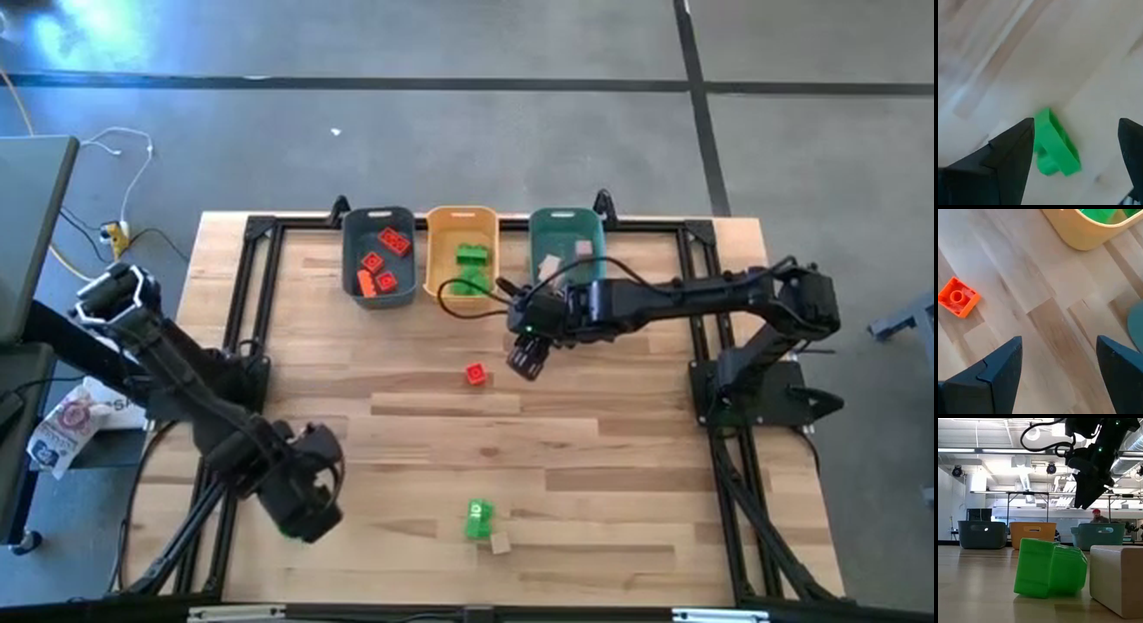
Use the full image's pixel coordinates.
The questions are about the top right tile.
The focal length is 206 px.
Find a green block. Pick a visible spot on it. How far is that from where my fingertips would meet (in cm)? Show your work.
Where the fingertips would meet: at (1080, 128), depth ≈ 11.0 cm
Green block: at (1054, 147), depth ≈ 19.0 cm
Forward = object depth - fingertip depth = 19.0 - 11.0 = 8.0 cm
Right of the fingertips ≈ -1.6 cm
Down from the fingertips ≈ 3.2 cm
Total distance = √(forward² + right² + down²) = √(8.0² + (-1.6)² + 3.2²) = 8.8 cm
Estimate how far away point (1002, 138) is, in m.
0.078
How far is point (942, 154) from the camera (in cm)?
20.8
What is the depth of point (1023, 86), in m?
0.202
